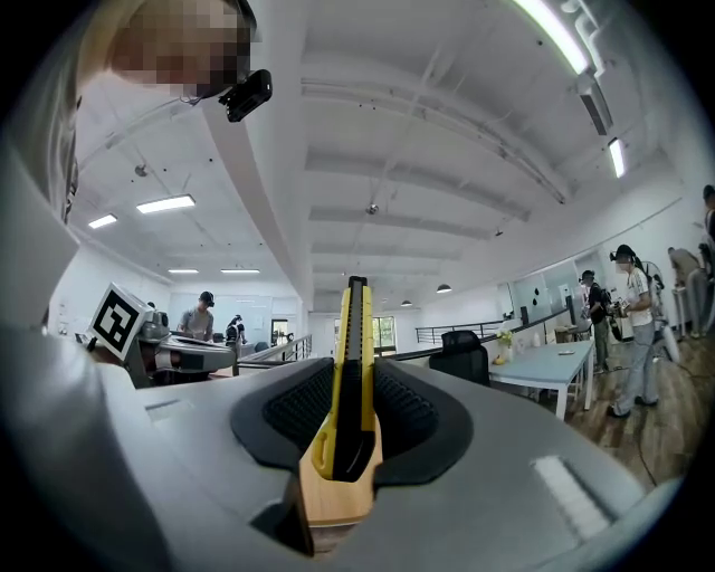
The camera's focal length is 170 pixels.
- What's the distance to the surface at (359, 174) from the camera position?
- About 2.41 metres from the camera.
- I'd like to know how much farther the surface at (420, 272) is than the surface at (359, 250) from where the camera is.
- Looks like 1.48 metres.
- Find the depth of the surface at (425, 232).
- It's about 4.60 metres away.
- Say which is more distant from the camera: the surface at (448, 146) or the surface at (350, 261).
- Looks like the surface at (350, 261).
